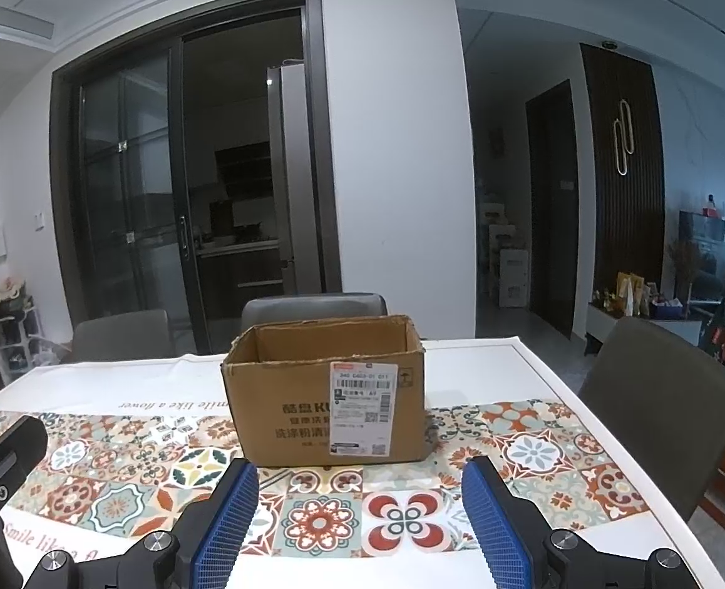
Query: Point (334, 564) — depth?
Result: About 0.29 meters
Query: point (246, 97) or point (671, 509) nearer to camera
Result: Point (671, 509)
Query: Is the gap between the camera and point (456, 323) smaller than 0.77 meters? (Y/N)
Result: N
Query: please estimate depth for point (531, 132)
Result: About 3.11 meters
